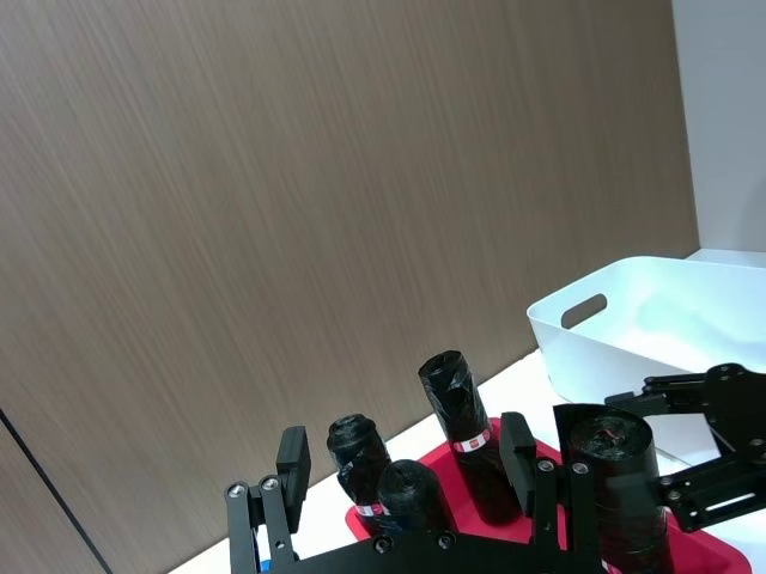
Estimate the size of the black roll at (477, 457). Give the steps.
True size ≈ 16.2 cm
Opposite edges: (438, 355), (503, 522)
Size in pixels = √((503 − 438)² + (522 − 355)²) = 179 px
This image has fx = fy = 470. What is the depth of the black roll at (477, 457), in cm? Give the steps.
Distance = focal length × true size ÷ size in pixels = 470 × 16.2 ÷ 179 = 42.5 cm
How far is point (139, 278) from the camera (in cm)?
46.4
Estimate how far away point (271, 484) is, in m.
0.154
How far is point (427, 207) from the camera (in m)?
0.597
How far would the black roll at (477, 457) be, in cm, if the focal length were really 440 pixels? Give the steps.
Distance = focal length × true size ÷ size in pixels = 440 × 16.2 ÷ 179 = 39.8 cm
